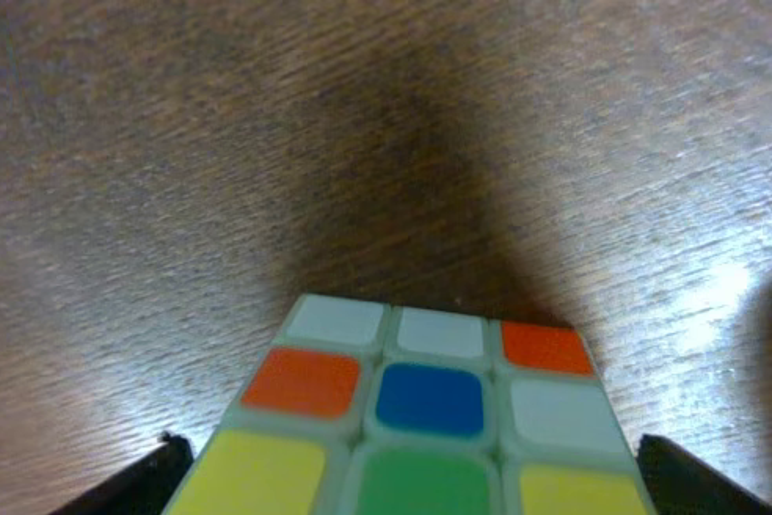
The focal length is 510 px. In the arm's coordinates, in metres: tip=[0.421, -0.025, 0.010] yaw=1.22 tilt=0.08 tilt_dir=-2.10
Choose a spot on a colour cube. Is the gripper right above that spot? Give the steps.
Colour cube: pixel (416, 445)
Spot straight below the gripper: (410, 405)
Offset right in the image ≈ 0.003 m
Offset up in the image ≈ 0.020 m, ignoring height (the point only appears below the landing spot because of the viewpoint)
Image right, in the arm's axes = (cos(yaw), sin(yaw)) = (cos(1.22), sin(1.22)) = (0.344, 0.939)
Image up, in the arm's axes = (-sin(yaw), cos(yaw)) = (-0.939, 0.344)
Move = offset right * image right + offset up * image up = 0.003 * (0.344, 0.939) + 0.020 * (-0.939, 0.344) = (-0.018, 0.010) m
New position = tip + move = (0.421, -0.025) + (-0.018, 0.010) = (0.403, -0.015) m
Length of the move = sqrt((-0.018)^2 + 0.010^2) = 0.021 m
Lined up (within 0.02 m)? 0.021 >= 0.02, so no
